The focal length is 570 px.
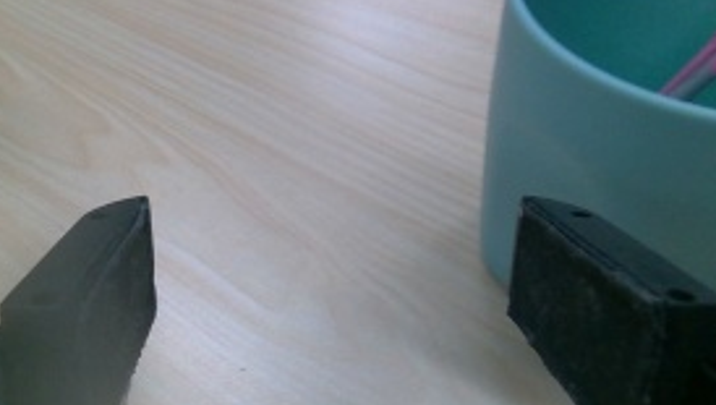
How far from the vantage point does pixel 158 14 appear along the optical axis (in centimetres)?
31.1

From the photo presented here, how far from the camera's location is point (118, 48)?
0.957 ft

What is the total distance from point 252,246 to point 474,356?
0.085 metres

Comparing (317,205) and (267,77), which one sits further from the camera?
(267,77)

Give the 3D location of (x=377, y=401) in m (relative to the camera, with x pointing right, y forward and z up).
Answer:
(0.005, 0.172, -0.059)

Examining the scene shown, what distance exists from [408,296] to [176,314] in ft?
0.262

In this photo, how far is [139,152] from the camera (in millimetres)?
241

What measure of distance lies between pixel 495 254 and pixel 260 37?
0.570ft

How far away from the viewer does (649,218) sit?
128mm

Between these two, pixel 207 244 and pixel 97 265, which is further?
pixel 207 244

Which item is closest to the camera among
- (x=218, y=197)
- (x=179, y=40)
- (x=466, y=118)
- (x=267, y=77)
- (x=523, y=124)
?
(x=523, y=124)

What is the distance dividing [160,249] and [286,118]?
0.270ft

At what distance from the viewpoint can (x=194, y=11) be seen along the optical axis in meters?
0.311

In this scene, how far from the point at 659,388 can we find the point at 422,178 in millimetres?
157

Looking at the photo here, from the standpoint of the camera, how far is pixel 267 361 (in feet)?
0.591

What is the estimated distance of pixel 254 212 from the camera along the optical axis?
0.218 m

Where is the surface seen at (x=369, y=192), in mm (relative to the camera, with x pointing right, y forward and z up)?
(4, 224, 4)

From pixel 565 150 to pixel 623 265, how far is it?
0.056m

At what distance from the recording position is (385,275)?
20.0 centimetres

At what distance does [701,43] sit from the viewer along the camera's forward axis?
0.176 m

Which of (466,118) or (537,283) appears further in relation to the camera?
(466,118)

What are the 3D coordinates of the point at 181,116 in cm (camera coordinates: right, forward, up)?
(-8.2, 25.5, 4.0)

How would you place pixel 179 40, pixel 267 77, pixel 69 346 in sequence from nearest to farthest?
1. pixel 69 346
2. pixel 267 77
3. pixel 179 40
